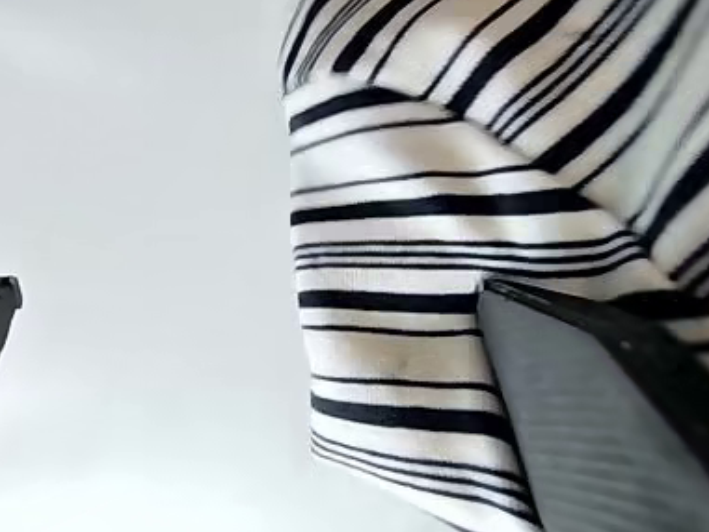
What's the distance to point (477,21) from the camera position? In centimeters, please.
Looks like 9.5 centimeters.

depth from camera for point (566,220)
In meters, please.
Point (566,220) sits about 0.091 meters away.

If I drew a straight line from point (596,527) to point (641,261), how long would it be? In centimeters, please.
That's roughly 3.6 centimeters.

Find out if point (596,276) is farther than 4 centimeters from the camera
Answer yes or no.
Yes.

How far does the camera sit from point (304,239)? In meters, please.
Approximately 0.118 meters.

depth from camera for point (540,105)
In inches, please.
Roughly 3.5 inches from the viewpoint.

